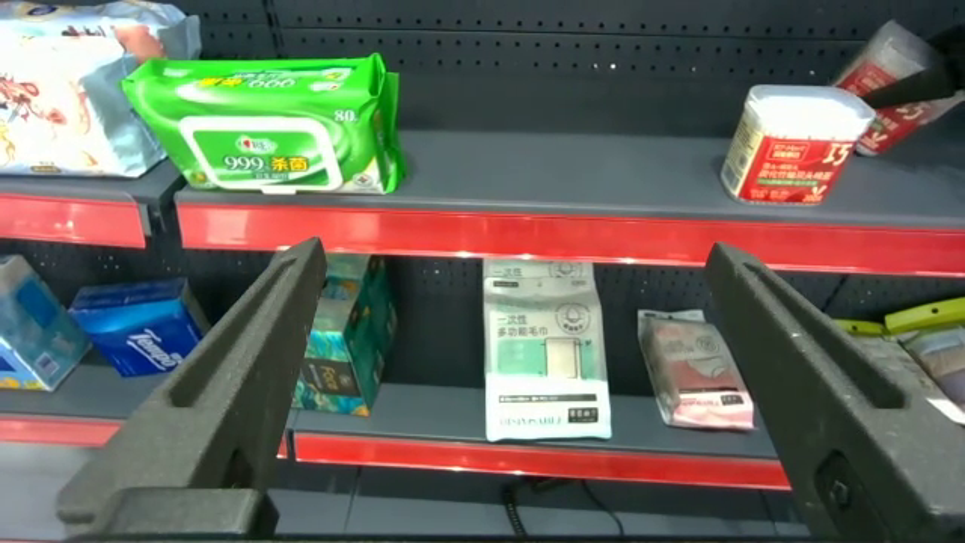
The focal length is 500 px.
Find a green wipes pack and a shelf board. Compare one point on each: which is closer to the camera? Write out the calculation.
Green wipes pack: pixel (276, 127), depth ≈ 37.0 cm
Shelf board: pixel (76, 210), depth ≈ 44.0 cm
Comparison: 37.0 < 44.0
Closer: green wipes pack
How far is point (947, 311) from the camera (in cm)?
78.9
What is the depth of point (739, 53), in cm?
60.1
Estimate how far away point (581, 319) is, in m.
0.726
